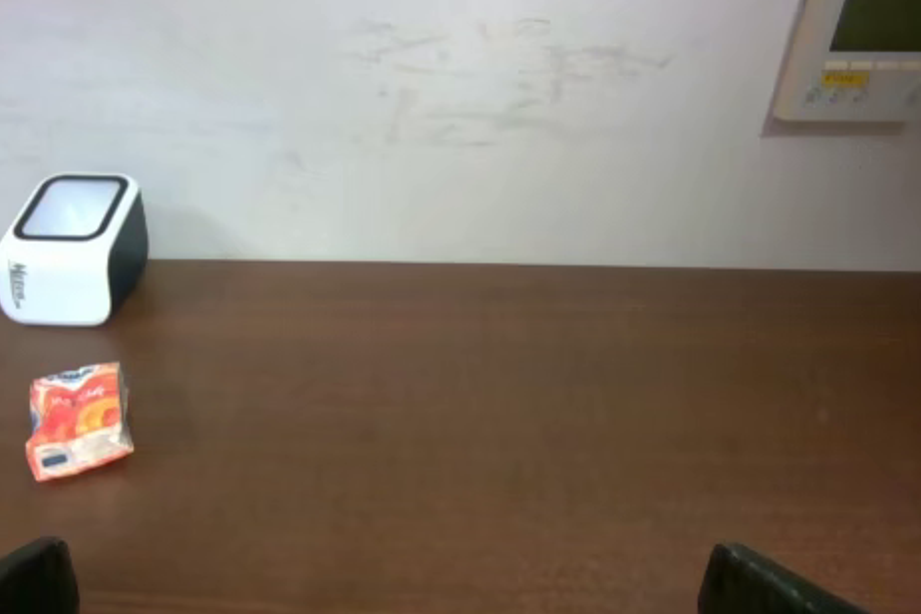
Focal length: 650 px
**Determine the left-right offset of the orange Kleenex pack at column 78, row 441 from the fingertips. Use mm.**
168 mm to the left

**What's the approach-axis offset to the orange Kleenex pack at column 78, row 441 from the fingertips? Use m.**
0.222 m

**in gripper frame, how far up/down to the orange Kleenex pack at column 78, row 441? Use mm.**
126 mm down

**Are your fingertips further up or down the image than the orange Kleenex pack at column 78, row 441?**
down

